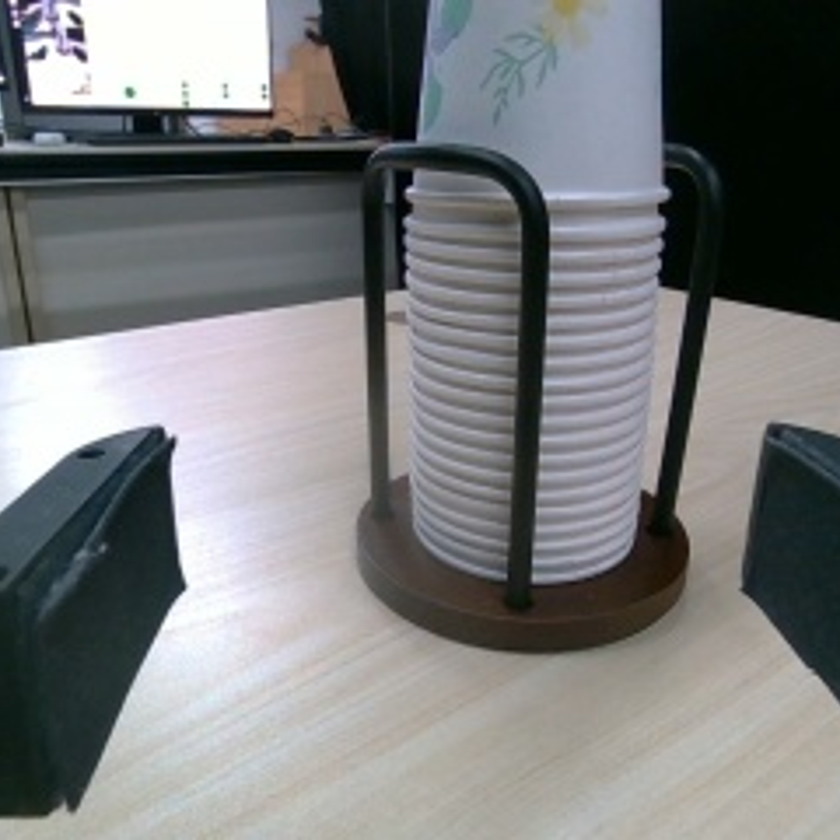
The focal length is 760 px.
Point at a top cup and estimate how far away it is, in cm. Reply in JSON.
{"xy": [540, 92], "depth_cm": 17.8}
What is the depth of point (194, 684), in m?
0.196
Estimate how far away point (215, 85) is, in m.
1.781
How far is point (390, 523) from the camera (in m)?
0.256
